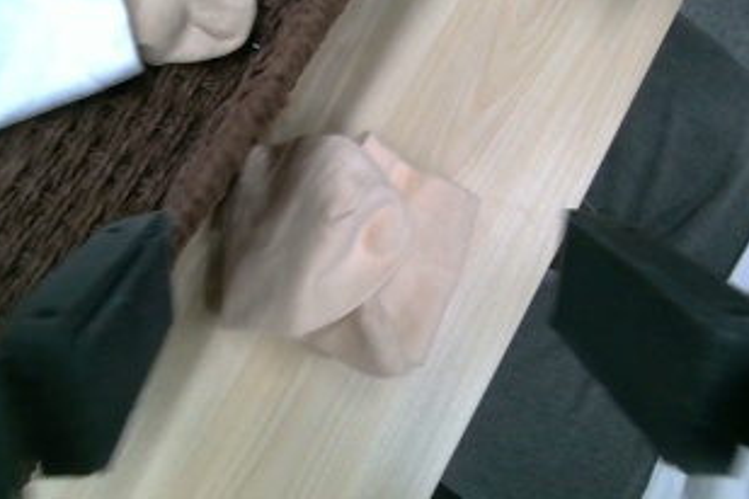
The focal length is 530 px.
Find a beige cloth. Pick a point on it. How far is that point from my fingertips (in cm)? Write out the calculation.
Where the fingertips would meet: at (357, 243), depth ~ 11.4 cm
Beige cloth: at (350, 226), depth ~ 20.1 cm
Ahead = object depth - fingertip depth = 20.1 - 11.4 = 8.7 cm
Right of the fingertips ~ 0.5 cm
Down from the fingertips ~ -0.1 cm
Distance = sqrt(ahead**2 + right**2 + down**2) = sqrt(8.7**2 + 0.5**2 + (-0.1)**2) = 8.7 cm
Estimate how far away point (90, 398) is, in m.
0.064
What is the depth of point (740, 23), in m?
1.122
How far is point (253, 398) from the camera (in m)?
0.234
